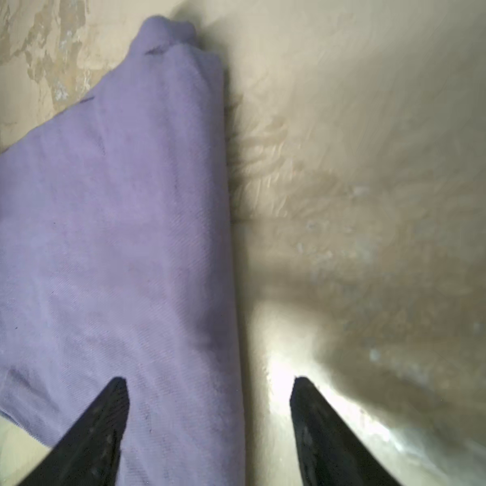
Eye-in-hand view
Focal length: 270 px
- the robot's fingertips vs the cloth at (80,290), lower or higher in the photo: lower
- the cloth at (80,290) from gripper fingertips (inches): 4.5
